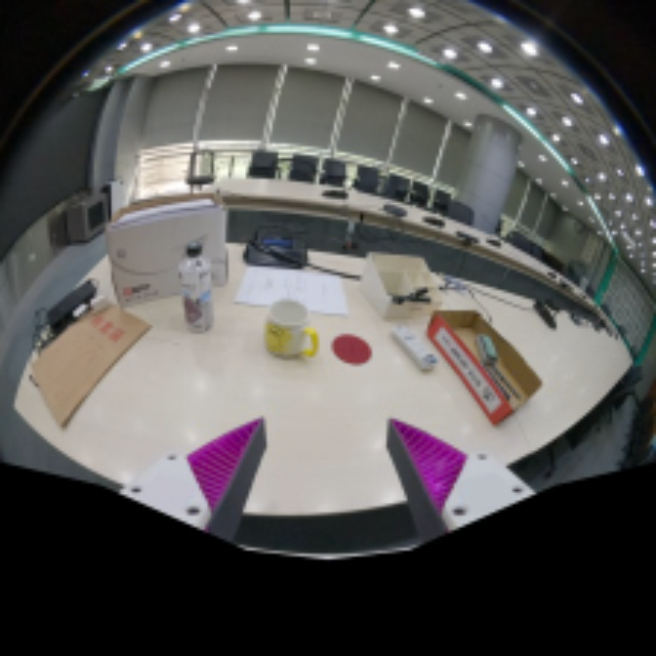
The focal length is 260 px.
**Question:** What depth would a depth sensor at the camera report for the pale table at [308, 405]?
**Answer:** Estimated at 16.9 in.

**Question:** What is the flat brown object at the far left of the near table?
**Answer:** It is a brown paper envelope with red writing on it.

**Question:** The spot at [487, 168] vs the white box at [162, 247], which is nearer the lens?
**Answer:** That would be the white box at [162, 247].

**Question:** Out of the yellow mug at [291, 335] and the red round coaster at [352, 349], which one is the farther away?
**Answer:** My answer is the red round coaster.

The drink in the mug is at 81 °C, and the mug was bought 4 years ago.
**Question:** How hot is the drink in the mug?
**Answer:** 81 °C

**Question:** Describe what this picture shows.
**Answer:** A two-fingered gripper faces a pale table holding various everyday items, in a large meeting room with rows of dark chairs behind.

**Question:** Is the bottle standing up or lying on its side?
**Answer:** Standing upright

